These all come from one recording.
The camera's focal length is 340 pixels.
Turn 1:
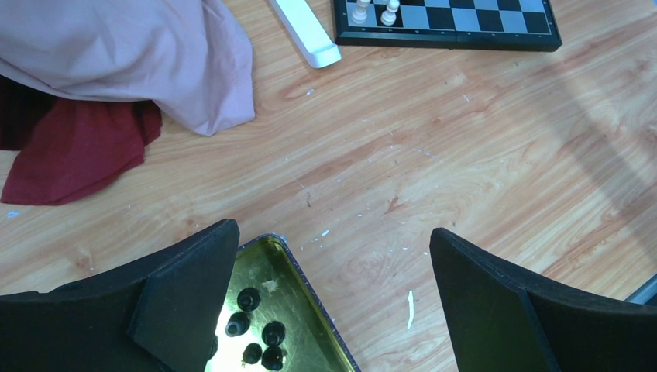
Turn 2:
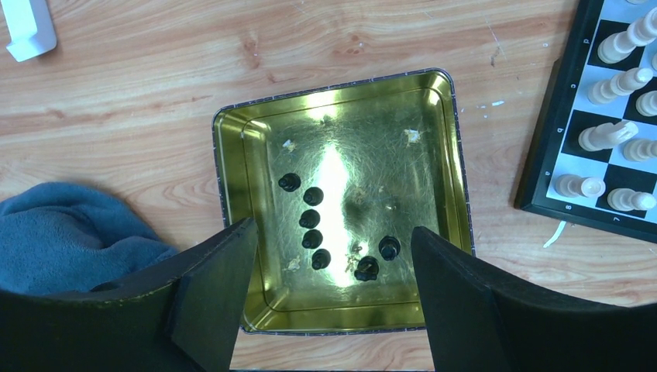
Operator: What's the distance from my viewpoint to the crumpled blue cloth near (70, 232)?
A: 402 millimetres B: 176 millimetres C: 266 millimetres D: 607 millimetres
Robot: C: 266 millimetres
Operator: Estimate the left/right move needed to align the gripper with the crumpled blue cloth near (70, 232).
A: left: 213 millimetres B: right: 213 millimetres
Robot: A: left: 213 millimetres
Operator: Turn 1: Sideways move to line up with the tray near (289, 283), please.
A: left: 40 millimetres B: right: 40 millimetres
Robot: A: left: 40 millimetres
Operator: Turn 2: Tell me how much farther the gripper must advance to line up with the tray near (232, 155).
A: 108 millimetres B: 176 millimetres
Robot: A: 108 millimetres
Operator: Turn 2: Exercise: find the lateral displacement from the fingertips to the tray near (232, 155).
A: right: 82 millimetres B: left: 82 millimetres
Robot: B: left: 82 millimetres
